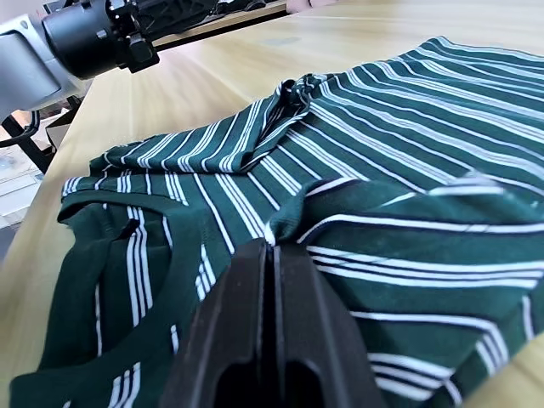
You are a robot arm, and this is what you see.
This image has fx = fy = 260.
Which is at less depth: point (461,344) or point (237,104)?
point (461,344)
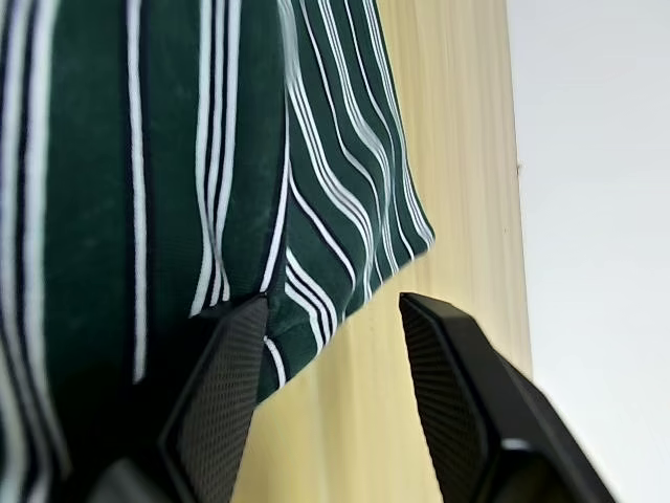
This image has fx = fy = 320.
Which is at less depth: point (295,261) or point (214,125)?
point (214,125)
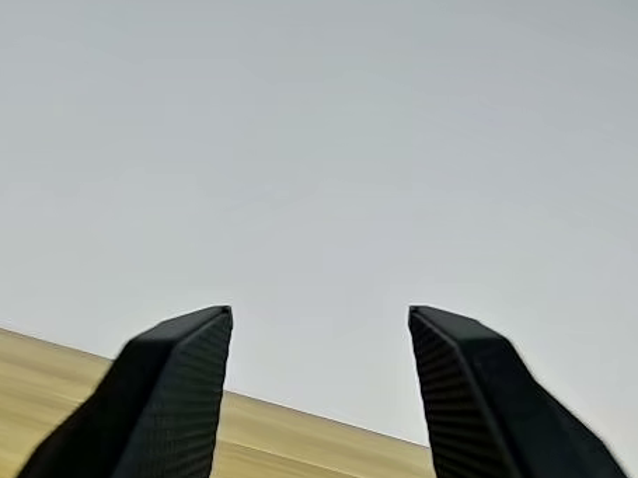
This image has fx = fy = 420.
Which is at less depth: point (63,262) or point (180,351)?
point (180,351)
